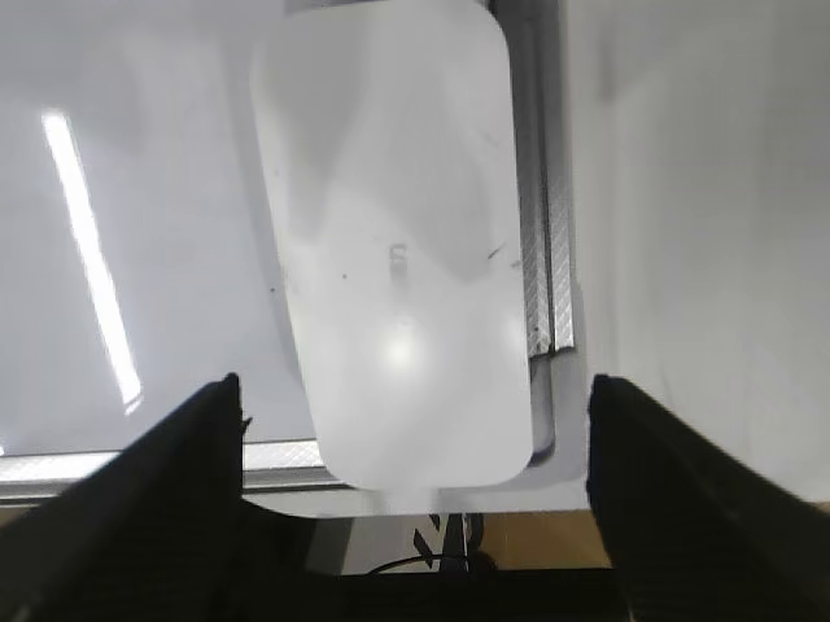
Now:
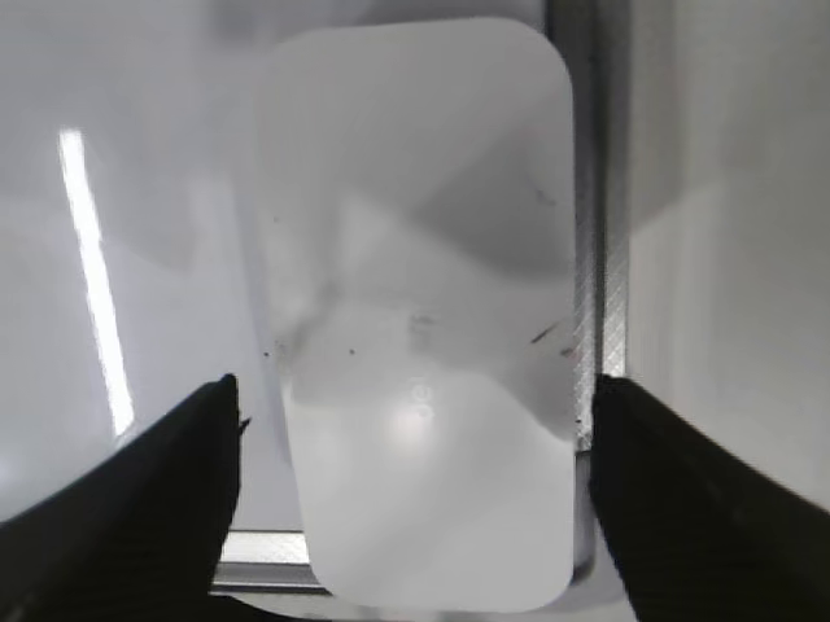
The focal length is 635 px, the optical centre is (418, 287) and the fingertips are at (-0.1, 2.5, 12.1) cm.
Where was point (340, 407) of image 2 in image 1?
[339, 330]
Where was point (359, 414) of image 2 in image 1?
[357, 335]
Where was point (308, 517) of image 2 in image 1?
[320, 426]
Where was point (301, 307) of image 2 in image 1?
[300, 248]
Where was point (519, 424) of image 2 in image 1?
[483, 330]
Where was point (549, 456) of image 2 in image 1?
[508, 359]
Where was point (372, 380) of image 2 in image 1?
[364, 305]
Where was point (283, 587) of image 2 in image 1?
[301, 486]
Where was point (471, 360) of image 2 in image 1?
[441, 280]
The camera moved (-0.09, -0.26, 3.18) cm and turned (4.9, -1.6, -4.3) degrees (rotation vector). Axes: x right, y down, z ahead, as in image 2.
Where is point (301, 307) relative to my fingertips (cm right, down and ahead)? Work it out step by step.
Match in image 1: (300, 248)
Lens distortion: small
Without the rotation = (300, 248) rotated by (-4.9, 1.6, 4.3) degrees = (320, 294)
Disparity in x = 320 - 301 = 19 px
Pixels from centre = 320 - 418 = -98 px
Depth = (focal length × move right - pixels from centre × move ahead) / disparity = (635 × (-0.09) - (-98) × 3.18) / 19 = (-57.15 - (-311.64)) / 19 = 254.49 / 19 = 13.4 cm
Right of the camera = (x - centre x) × depth / focal length = (301 - 418) × 13.4 / 635 = -2.5 cm
Down from the camera = (y - centre y) × depth / focal length = (307 - 287) × 13.4 / 635 = 0.4 cm
From the fingertips = (right, down, depth) - fingertips = (-2.5, 0.4, 13.4) - (-0.1, 2.5, 12.1) = (-2.4, -2.1, 1.3) cm
Would the fingertips close on that exact spot? no
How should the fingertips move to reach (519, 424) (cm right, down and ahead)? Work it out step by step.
Match in image 1: (483, 330)
Lens distortion: small
Without the rotation = (483, 330) rotated by (-4.9, 1.6, 4.3) degrees = (496, 391)
Disparity in y = 391 - 424 = -33 px
Pixels from centre = 391 - 287 = 104 px
Depth = (focal length × move down - pixels from centre × move ahead) / disparity = (635 × (-0.26) - 104 × 3.18) / (-33) = (-165.1 - 330.72) / (-33) = -495.82 / (-33) = 15.0 cm
Right of the camera = (x - centre x) × depth / focal length = (519 - 418) × 15.0 / 635 = 2.4 cm
Down from the camera = (y - centre y) × depth / focal length = (424 - 287) × 15.0 / 635 = 3.2 cm
From the fingertips = (right, down, depth) - fingertips = (2.4, 3.2, 15.0) - (-0.1, 2.5, 12.1) = (2.5, 0.7, 2.9) cm
Would the fingertips close on that exact spot? no
